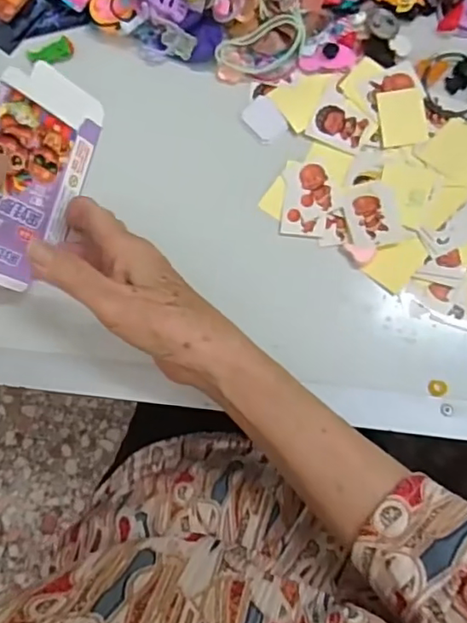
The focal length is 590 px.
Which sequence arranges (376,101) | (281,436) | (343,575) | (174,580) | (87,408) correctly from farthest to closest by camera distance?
(87,408) → (376,101) → (343,575) → (281,436) → (174,580)

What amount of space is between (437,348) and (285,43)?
0.24 m

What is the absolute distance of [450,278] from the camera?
394 mm

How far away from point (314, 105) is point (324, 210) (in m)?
0.08

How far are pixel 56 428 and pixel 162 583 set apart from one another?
82.4cm

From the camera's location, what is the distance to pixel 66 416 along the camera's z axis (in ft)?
3.40

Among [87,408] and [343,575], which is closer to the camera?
[343,575]

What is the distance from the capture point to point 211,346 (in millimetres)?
313

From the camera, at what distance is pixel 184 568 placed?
276mm

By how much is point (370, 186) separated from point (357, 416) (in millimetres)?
155

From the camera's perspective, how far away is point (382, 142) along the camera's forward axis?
412 millimetres

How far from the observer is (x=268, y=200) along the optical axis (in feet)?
1.35

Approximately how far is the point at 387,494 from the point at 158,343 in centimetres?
13.8

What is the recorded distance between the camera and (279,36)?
42.1 centimetres

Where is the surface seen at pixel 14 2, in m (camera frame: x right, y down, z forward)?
(-0.165, -0.232, 0.433)

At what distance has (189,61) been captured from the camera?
1.405 feet

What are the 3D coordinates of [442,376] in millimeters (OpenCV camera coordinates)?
(135, 42, 390)

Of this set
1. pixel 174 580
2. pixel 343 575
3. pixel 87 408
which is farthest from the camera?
pixel 87 408

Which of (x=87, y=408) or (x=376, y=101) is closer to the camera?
(x=376, y=101)

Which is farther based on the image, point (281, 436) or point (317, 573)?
point (317, 573)

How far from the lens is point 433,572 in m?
0.29

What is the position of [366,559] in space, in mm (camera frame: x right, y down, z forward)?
(66, 125, 306)

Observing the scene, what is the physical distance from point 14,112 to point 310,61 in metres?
0.21
